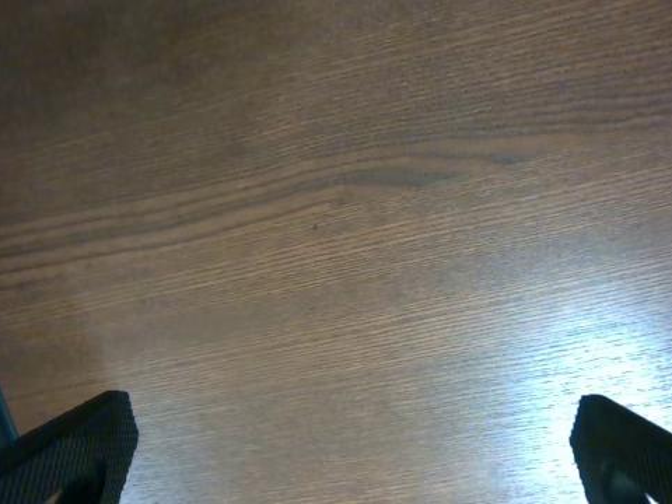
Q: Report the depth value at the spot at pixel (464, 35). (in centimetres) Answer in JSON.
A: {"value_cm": 23.5}
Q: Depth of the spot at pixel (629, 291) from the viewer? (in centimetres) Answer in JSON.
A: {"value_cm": 24.6}
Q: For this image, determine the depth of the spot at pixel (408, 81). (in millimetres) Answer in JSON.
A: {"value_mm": 240}
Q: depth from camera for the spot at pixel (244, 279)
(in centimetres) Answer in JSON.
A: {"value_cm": 26.5}
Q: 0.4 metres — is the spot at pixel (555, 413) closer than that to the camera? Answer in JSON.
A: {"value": true}
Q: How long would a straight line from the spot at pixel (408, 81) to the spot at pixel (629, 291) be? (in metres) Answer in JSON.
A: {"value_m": 0.169}
